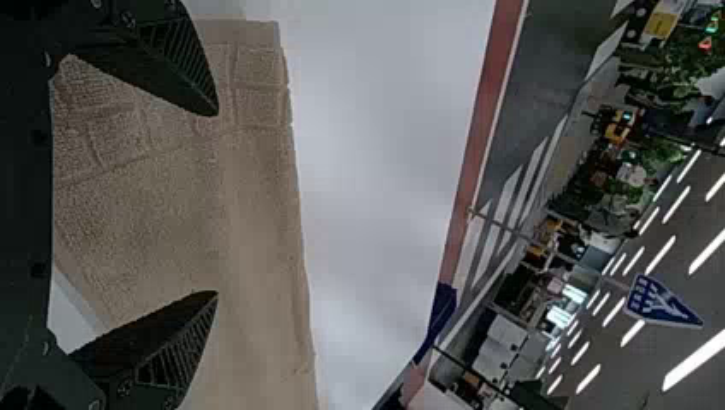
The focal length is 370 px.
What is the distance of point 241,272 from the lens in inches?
12.56

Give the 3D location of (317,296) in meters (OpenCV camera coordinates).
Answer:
(-0.055, 0.113, 0.451)

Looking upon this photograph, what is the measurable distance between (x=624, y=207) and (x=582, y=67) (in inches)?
163.49

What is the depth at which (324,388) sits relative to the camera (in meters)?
0.609

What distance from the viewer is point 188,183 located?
24.2 cm

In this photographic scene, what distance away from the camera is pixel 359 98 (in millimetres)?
344

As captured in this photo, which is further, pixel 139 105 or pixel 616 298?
pixel 616 298

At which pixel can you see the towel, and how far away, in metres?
(257,212), 0.303 metres

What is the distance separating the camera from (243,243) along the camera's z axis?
1.000 ft

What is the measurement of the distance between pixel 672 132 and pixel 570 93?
69.45 inches

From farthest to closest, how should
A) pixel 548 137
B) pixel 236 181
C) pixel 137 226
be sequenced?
pixel 548 137
pixel 236 181
pixel 137 226

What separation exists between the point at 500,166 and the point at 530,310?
17.981 feet

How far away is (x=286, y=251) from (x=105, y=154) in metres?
0.186

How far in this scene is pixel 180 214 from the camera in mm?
247

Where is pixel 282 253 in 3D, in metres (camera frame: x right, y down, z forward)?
(-0.075, 0.048, 0.350)

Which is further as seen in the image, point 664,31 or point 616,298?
point 616,298

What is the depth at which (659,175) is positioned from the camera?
8.038 metres

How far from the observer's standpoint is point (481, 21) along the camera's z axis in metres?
0.462
